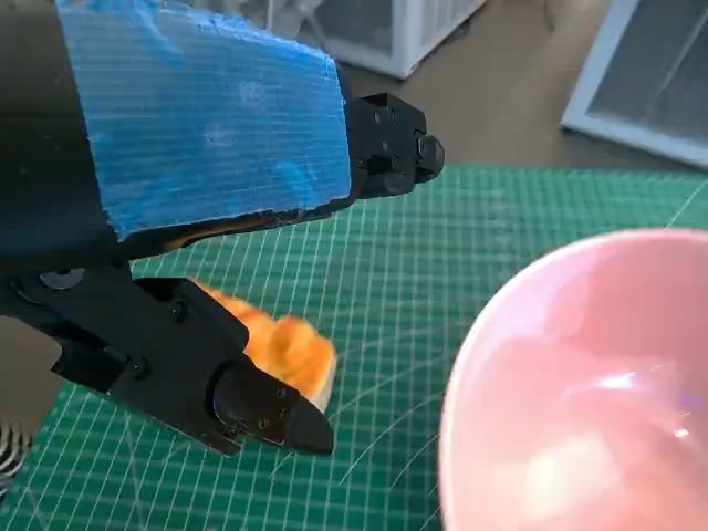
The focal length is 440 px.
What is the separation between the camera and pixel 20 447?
239 millimetres

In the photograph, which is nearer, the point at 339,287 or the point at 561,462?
the point at 561,462

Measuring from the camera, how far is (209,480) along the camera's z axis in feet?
0.744

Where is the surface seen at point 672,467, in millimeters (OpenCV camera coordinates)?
(155, 97, 209)

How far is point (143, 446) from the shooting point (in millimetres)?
238

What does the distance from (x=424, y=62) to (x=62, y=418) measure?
4.321ft

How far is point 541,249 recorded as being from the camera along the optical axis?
0.294 metres

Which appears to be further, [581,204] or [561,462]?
[581,204]

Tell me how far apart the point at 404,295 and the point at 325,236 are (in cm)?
7.3

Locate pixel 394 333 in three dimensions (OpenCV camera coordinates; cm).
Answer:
(2.6, 4.0, 26.9)

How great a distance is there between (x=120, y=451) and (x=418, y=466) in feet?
0.535

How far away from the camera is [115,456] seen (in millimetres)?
235

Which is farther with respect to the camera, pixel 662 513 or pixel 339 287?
pixel 339 287

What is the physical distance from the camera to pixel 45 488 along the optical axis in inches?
8.98

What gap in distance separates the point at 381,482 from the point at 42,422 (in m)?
0.195

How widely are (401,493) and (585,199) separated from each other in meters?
0.239

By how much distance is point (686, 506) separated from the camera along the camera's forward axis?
20.1cm

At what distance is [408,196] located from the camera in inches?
13.03

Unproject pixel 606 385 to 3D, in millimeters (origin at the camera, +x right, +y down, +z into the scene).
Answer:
(132, 61, 223)

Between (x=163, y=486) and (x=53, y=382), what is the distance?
98 millimetres

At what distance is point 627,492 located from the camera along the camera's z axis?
0.204m
